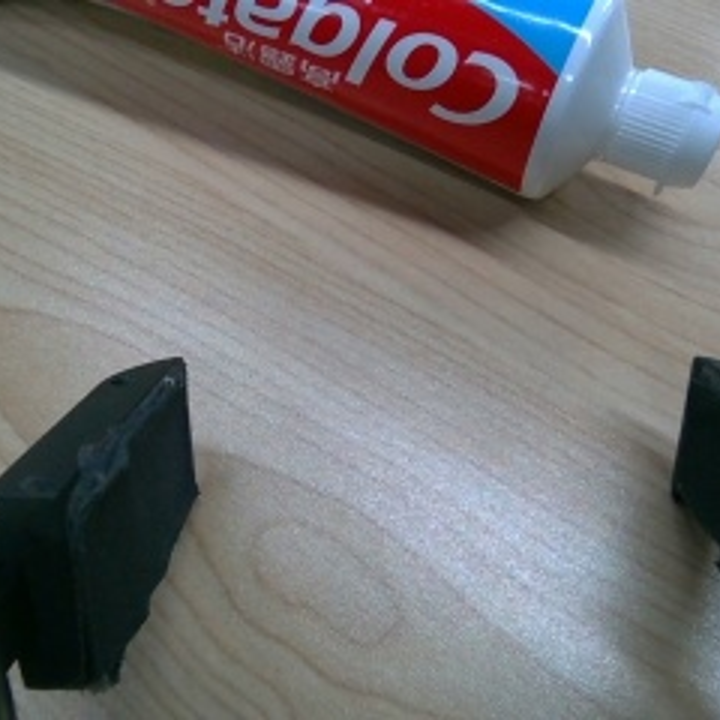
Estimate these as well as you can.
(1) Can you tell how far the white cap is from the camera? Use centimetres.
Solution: 11.0 cm
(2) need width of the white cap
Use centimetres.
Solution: 1.8 cm
